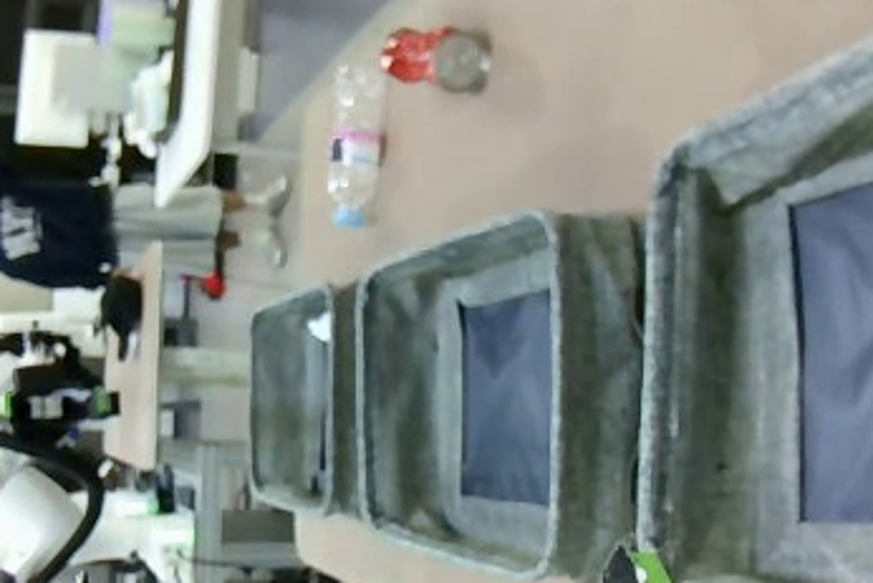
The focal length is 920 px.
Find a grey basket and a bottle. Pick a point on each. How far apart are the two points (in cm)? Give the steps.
Grey basket: at (576, 258), depth ≈ 51.5 cm
Bottle: at (359, 87), depth ≈ 94.2 cm
Gap in the image plane ≈ 25.0 cm
Depth gap = 94.2 - 51.5 = 42.7 cm
Distance = √(gap in the image plane² + depth gap²) = √(25.0² + 42.7²) = 49.5 cm
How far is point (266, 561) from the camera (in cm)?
237.8
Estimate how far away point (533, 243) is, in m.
0.618
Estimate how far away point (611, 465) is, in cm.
51.4
